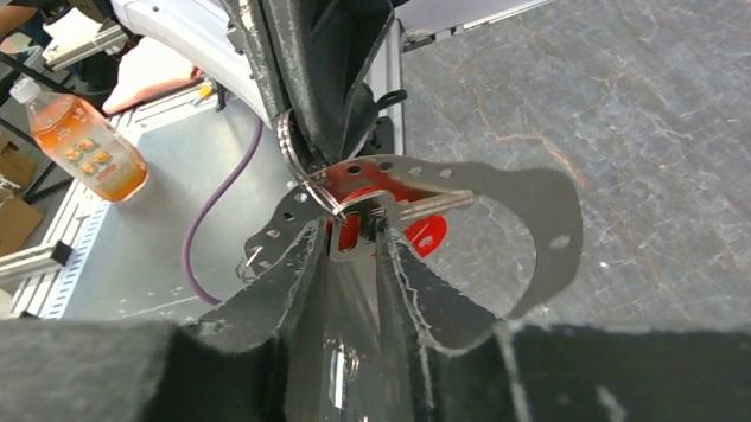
1. What is the true length of the orange bottle at pixel x=77, y=140, not its size in pixels in millimetres? Number only.
203
2. gripper aperture needed for the orange bottle at pixel x=77, y=140 in millimetres? Number only.
82
3. I'd like the distance from the camera to the orange bottle at pixel x=77, y=140. [millimetres] Number only.
671
